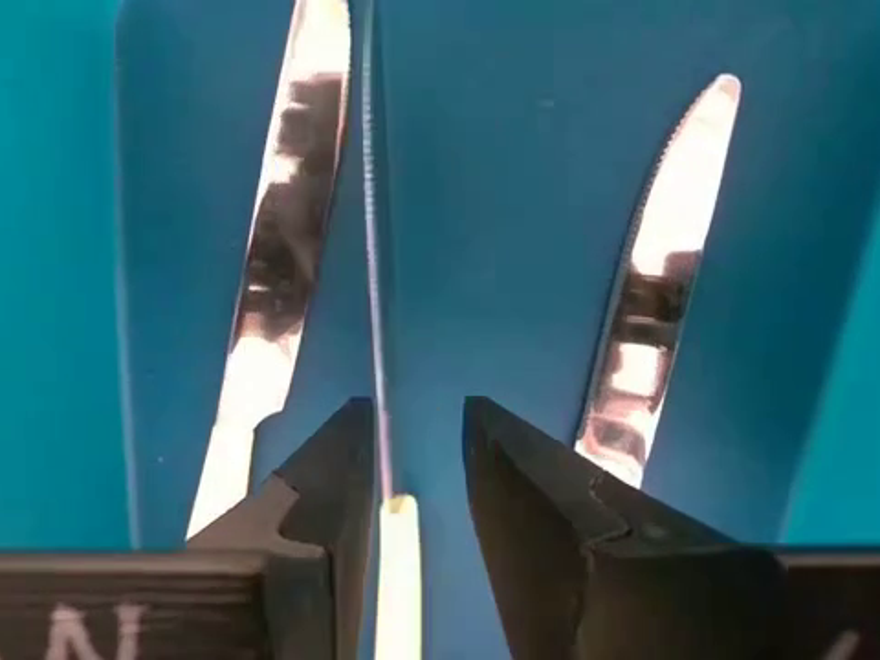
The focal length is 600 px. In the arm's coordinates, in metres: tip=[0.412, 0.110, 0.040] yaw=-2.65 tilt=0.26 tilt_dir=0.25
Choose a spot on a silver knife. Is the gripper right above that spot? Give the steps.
Silver knife: at (673, 220)
Where the gripper would land: (458, 357)
Error right in the image ≈ 0.045 m
Error up in the image ≈ 0.033 m
Image right, in the arm's axes = (cos(yaw), sin(yaw)) = (cos(-2.65), sin(-2.65)) = (-0.882, -0.472)
Image up, in the arm's axes = (-sin(yaw), cos(yaw)) = (0.472, -0.882)
Move = error right × image right + error up × image up = 0.045 × (-0.882, -0.472) + 0.033 × (0.472, -0.882) = (-0.024, -0.050) m
Target = tip + move = (0.412, 0.110) + (-0.024, -0.050) = (0.388, 0.060) m
Length of the move = √((-0.024)² + (-0.050)²) = 0.055 m
Lined up (within 0.02 m)? 0.055 ≥ 0.02, so no
